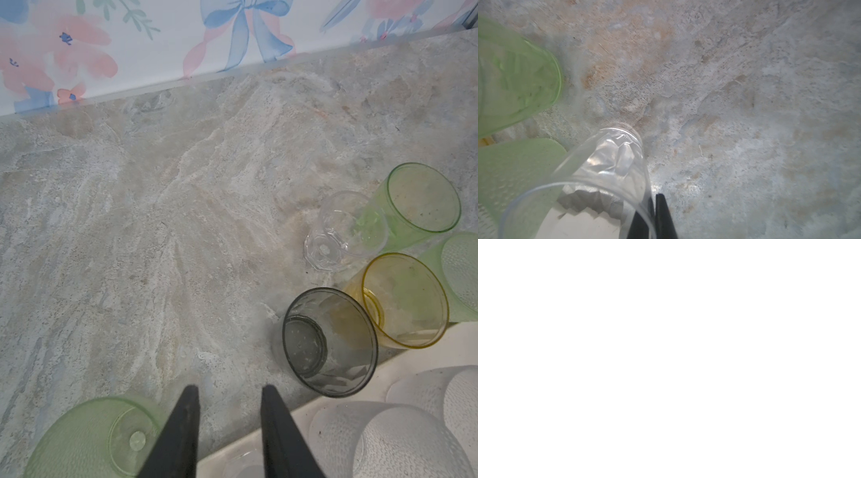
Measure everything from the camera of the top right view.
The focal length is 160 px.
Input: Point <682, 179> is how far from the camera?
Output: In camera coordinates, point <682, 179> has a depth of 15.8cm.
Input: What depth would a depth sensor at the camera report for point <800, 140>?
Output: Relative to the camera, point <800, 140> sits at a depth of 15.6cm.
Input: Is the gap between the camera and point <719, 15> smaller than 20cm? True or false?
Output: True
Input: Let me know the depth of point <799, 98>.
Output: Relative to the camera, point <799, 98> sits at a depth of 14.8cm.
